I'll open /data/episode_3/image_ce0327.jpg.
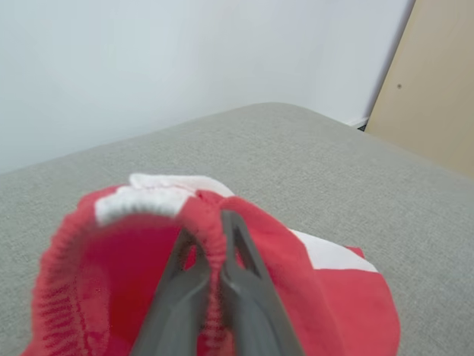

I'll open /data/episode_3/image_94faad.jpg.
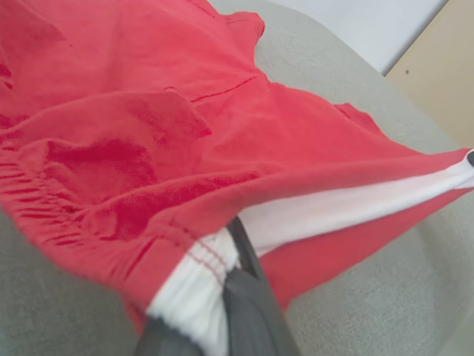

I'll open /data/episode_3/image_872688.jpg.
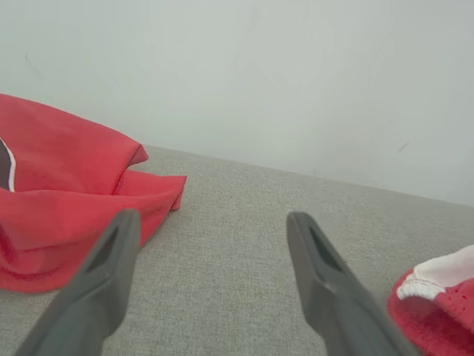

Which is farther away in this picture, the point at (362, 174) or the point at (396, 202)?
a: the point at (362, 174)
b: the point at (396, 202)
a
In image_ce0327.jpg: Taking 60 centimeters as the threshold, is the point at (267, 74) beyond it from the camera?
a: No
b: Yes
b
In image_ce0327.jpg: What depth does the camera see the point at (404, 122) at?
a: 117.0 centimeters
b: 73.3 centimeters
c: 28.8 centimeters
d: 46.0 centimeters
a
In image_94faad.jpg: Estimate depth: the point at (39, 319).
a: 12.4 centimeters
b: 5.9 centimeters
a
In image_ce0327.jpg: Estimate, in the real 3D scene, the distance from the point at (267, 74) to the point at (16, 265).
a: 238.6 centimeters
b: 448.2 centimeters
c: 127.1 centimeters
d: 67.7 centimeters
d
